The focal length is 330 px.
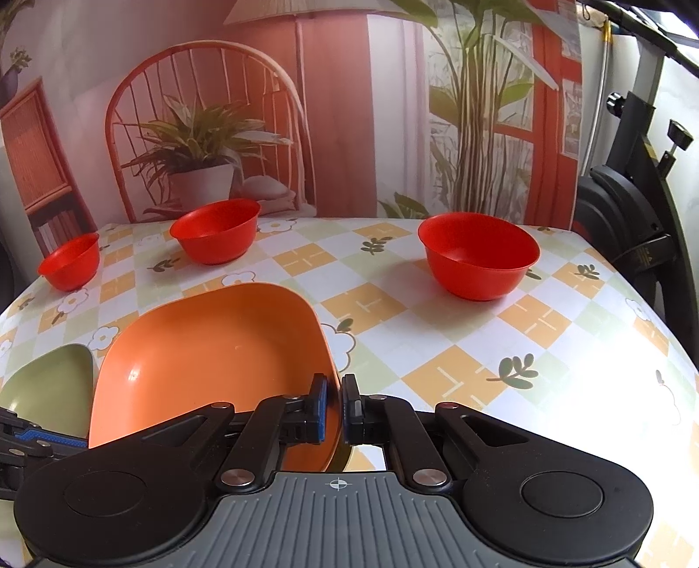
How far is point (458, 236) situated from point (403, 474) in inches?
12.41

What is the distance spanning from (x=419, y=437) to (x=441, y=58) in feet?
1.85

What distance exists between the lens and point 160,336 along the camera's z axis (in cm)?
19.2

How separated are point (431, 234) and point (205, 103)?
17.94 inches

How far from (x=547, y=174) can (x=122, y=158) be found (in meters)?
0.83

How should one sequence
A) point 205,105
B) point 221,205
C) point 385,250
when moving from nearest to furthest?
point 385,250 → point 221,205 → point 205,105

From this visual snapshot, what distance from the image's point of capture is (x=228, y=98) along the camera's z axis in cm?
46.1

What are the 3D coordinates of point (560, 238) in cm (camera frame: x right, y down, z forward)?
(32.2, -9.6, 38.2)

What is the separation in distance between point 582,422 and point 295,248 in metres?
0.35

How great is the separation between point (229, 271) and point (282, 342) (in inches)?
8.13

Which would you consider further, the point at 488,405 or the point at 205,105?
the point at 205,105

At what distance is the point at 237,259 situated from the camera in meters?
0.39

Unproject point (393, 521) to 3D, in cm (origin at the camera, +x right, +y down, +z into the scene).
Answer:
(1.0, 3.6, 4.5)

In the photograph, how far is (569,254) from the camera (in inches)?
13.61

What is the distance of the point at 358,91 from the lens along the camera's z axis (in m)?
0.45

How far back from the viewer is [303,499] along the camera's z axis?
0.05 metres

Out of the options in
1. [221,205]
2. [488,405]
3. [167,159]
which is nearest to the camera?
[488,405]

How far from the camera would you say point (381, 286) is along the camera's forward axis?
0.32m

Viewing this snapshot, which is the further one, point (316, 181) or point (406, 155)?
point (316, 181)

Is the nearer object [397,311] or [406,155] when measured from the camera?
[397,311]

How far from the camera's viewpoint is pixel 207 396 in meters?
0.18

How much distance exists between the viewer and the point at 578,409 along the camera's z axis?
0.18 m

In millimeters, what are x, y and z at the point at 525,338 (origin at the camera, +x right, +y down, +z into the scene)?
(162, 28, 245)
